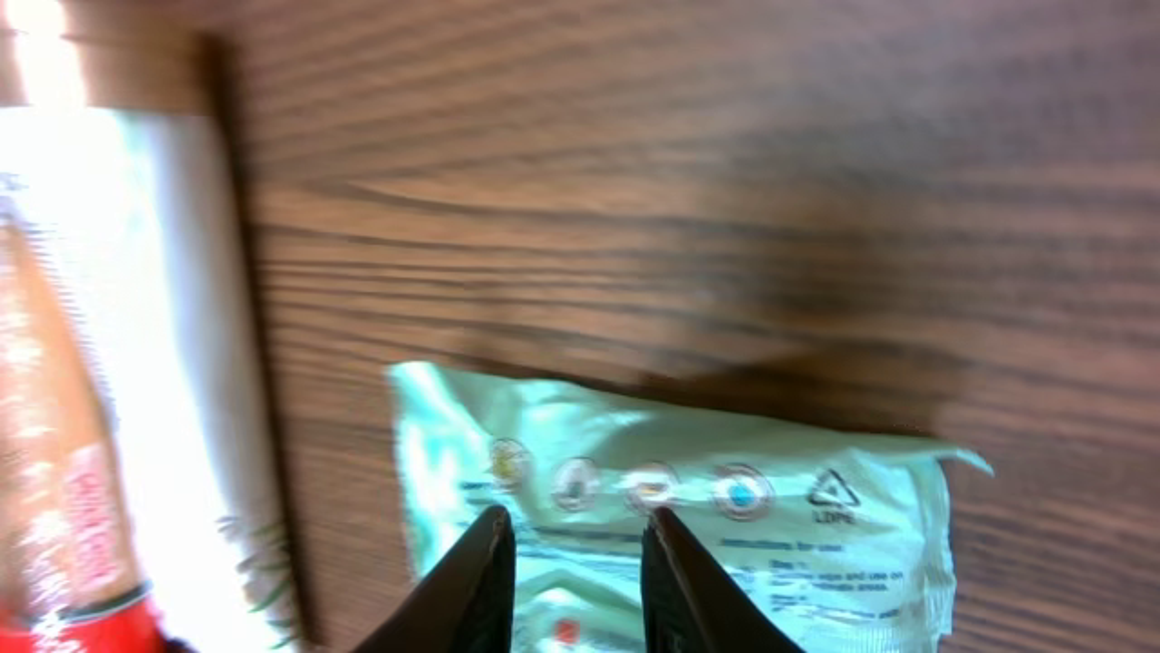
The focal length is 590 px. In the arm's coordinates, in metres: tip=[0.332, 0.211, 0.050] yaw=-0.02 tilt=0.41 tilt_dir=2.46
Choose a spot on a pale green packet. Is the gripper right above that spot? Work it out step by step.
Pale green packet: at (811, 505)
Where the gripper would land: (632, 448)
Error right in the picture ≈ 0.038 m
Error up in the picture ≈ -0.007 m
Picture right, in the arm's axes = (cos(yaw), sin(yaw)) = (cos(-0.02), sin(-0.02)) = (1.000, -0.020)
Picture up, in the arm's axes = (-sin(yaw), cos(yaw)) = (0.020, 1.000)
Move = error right × picture right + error up × picture up = 0.038 × (1.000, -0.020) + (-0.007) × (0.020, 1.000) = (0.038, -0.008) m
New position = tip + move = (0.332, 0.211) + (0.038, -0.008) = (0.370, 0.203) m
Distance to move = √(0.038² + (-0.008)²) = 0.039 m
Lined up (within 0.02 m)? 0.039 ≥ 0.02, so no
